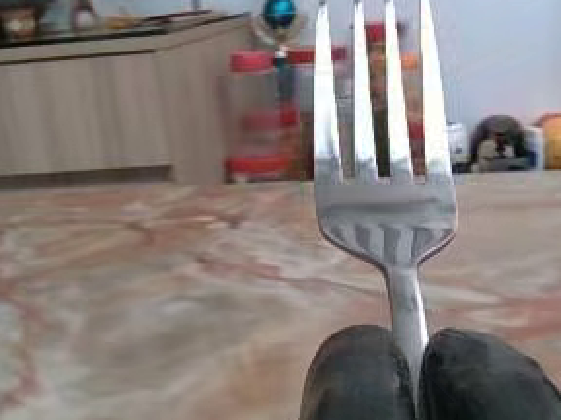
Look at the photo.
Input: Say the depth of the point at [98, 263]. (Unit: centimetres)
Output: Close to 69.4 cm.
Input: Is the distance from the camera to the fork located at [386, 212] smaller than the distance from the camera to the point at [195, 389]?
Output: yep
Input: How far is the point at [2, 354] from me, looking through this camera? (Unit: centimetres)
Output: The camera is 52.0 cm from the point at [2, 354].
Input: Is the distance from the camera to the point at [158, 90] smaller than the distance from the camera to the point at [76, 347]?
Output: nope
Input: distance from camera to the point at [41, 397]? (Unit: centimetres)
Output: It's roughly 45.6 cm from the lens.
